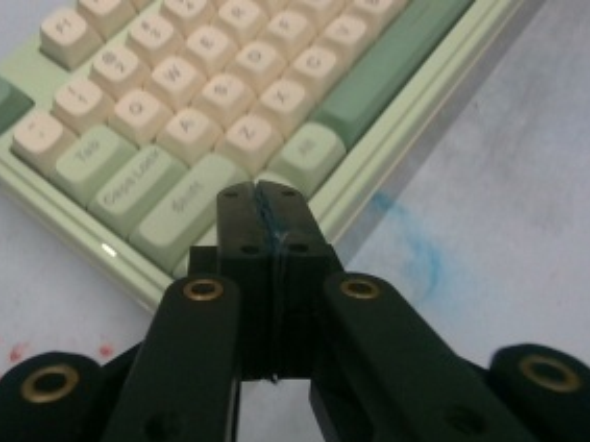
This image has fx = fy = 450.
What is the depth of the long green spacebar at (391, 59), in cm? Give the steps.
Real size ≈ 1.6 cm
Opposite edges: (374, 44), (409, 74)
Size in pixels = sqrt((409 - 374)^2 + (74 - 44)^2) = 46 px
Depth = focal length * real size / size in pixels = 450 * 1.6 / 46 = 15.7 cm
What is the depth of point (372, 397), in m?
0.062
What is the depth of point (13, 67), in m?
0.173
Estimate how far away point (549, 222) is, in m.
0.157
